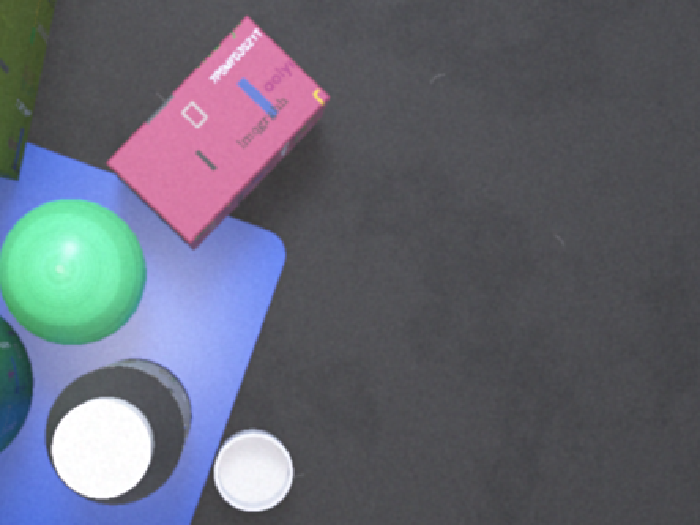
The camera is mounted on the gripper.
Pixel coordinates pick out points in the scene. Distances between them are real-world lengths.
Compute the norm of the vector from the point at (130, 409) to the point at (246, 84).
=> About 14cm.
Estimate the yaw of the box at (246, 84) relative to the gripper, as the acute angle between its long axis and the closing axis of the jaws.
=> About 47°.
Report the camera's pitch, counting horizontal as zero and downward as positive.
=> About 82°.
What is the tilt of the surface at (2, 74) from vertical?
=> About 0°.
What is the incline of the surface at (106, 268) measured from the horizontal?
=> About 35°.
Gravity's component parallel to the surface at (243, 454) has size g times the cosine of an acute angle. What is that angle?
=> About 90°.
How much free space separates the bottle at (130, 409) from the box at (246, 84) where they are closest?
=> About 5cm.
